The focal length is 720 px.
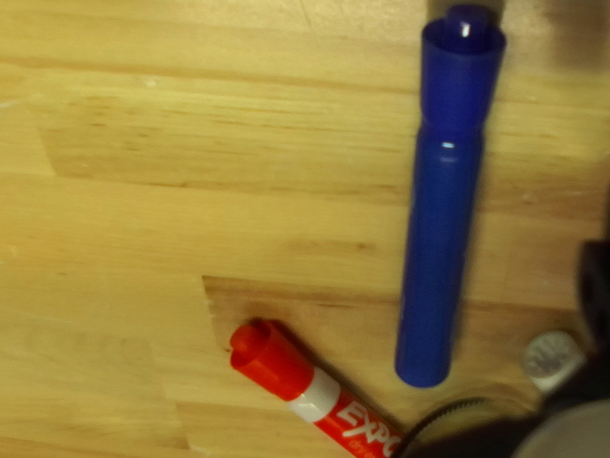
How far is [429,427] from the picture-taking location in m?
0.250

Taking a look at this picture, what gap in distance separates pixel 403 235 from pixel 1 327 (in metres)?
0.153

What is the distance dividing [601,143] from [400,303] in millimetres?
73

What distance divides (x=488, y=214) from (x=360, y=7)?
67 millimetres

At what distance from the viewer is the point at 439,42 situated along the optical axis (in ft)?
0.494

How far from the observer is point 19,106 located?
0.660 feet

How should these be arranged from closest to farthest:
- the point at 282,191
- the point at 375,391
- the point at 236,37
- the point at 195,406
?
the point at 236,37, the point at 282,191, the point at 375,391, the point at 195,406

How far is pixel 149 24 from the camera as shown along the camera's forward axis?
177 millimetres

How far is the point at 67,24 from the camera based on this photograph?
0.596ft

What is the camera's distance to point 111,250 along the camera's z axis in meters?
0.232

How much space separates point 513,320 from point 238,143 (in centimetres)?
10.1

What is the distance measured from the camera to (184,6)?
0.172 meters

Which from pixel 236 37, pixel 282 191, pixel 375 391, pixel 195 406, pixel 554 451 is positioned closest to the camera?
pixel 554 451

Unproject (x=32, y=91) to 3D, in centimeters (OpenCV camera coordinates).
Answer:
(-6.9, -3.5, 19.7)

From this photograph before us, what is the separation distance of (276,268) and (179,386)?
0.079 metres

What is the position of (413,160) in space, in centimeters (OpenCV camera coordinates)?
(2.9, -1.8, 18.7)

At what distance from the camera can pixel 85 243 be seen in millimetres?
232

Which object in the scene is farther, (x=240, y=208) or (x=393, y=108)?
(x=240, y=208)

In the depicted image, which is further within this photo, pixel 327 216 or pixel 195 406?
pixel 195 406

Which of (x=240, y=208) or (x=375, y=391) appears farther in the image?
(x=375, y=391)

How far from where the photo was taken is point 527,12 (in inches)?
6.11

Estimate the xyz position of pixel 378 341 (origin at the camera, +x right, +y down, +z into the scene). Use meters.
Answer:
(0.025, 0.038, 0.239)
